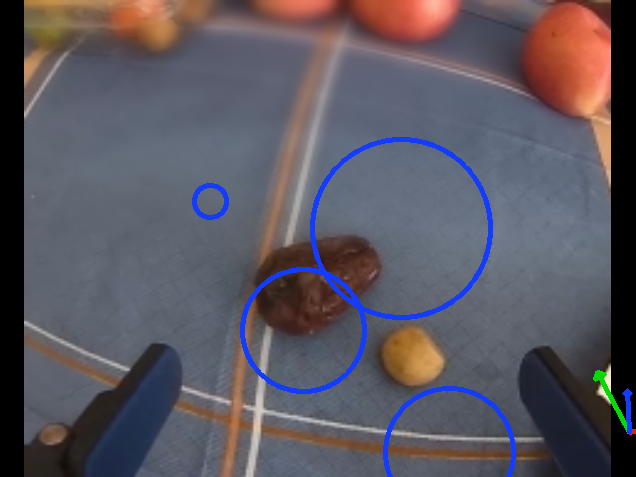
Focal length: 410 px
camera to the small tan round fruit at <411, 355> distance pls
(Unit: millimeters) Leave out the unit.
156

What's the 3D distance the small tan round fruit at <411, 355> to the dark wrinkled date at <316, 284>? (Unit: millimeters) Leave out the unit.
48

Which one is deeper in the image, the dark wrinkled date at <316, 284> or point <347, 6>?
point <347, 6>

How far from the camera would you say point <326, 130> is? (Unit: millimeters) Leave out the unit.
216

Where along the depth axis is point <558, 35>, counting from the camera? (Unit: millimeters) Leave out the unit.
205

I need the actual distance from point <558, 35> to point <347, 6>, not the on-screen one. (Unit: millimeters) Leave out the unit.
155

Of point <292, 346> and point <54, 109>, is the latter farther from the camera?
Yes.

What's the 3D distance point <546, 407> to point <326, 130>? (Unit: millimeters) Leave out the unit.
175

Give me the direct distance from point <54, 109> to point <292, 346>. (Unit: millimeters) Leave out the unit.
214

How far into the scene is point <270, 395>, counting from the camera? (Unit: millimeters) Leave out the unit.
166

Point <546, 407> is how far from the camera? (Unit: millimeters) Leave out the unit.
85

